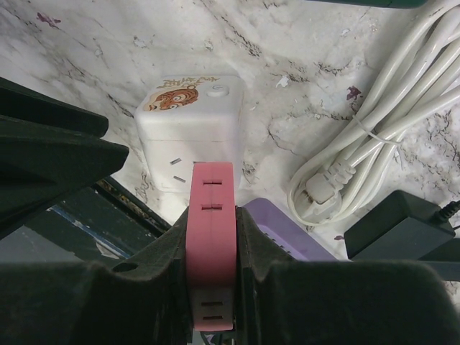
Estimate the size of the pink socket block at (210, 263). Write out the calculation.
Physical size ≈ 6.5 cm
Endpoints: (210, 162), (210, 330)
Apparent size = 330 − 162 = 168 px
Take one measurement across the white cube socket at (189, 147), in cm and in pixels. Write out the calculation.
Physical size ≈ 7.4 cm
Endpoints: (189, 75), (189, 192)
Apparent size = 192 − 75 = 117 px
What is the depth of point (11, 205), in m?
0.117
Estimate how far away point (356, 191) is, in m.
0.203
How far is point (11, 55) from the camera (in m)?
0.194
